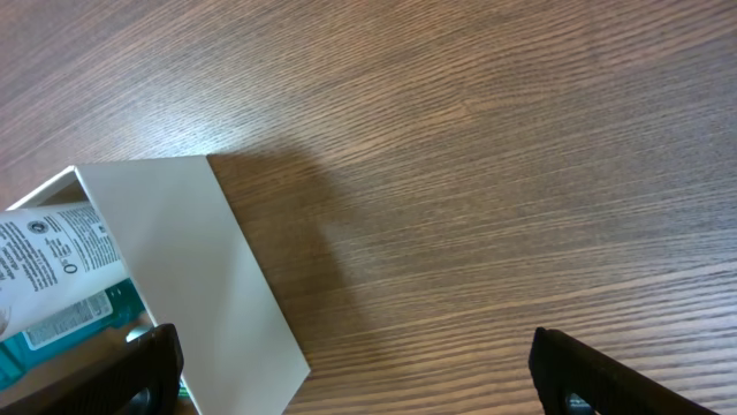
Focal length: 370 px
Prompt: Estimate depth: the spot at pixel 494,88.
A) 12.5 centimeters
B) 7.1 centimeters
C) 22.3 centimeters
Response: C

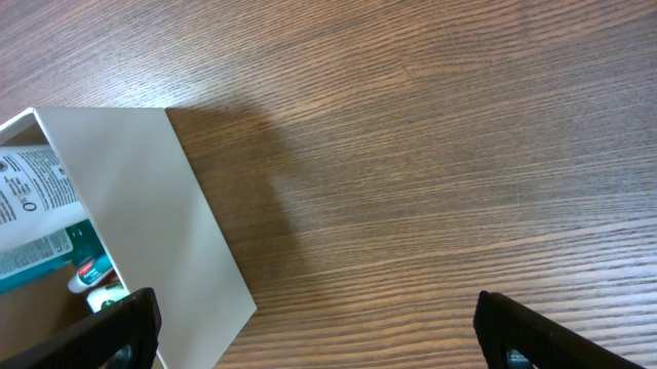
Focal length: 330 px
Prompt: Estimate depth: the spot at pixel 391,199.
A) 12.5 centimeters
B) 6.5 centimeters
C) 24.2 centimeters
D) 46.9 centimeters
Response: C

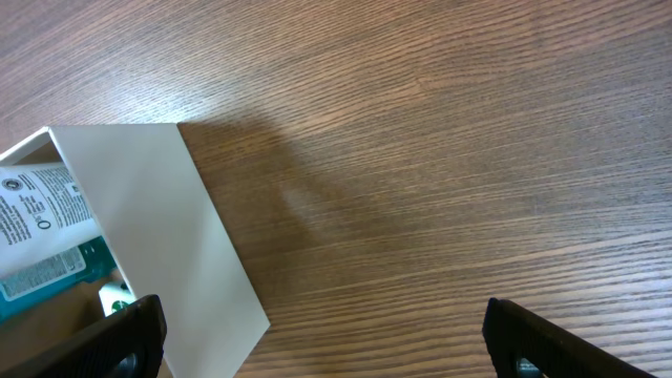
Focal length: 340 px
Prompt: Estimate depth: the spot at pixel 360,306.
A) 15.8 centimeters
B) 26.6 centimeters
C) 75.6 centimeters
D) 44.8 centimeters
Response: B

